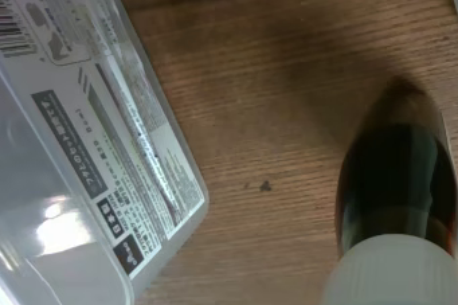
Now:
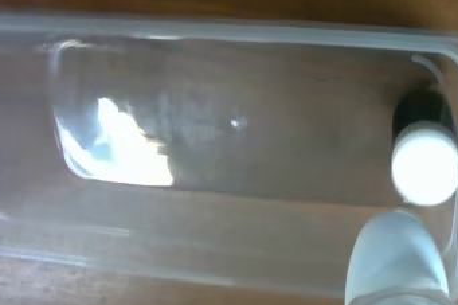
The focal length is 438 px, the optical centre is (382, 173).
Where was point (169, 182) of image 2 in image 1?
out of view
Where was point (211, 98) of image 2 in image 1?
out of view
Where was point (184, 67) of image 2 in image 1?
out of view
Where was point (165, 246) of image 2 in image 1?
out of view
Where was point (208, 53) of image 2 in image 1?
out of view
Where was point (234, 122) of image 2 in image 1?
out of view
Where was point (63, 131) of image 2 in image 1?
out of view
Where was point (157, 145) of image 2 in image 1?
out of view
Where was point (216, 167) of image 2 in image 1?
out of view
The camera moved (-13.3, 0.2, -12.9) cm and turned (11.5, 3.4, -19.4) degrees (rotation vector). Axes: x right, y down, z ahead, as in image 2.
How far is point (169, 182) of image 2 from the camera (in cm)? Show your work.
Same point in image 1: out of view, so can't triangulate
Estimated depth ≈ 33.4 cm
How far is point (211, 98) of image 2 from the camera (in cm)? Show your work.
Same point in image 1: out of view, so can't triangulate
Estimated depth ≈ 31.9 cm
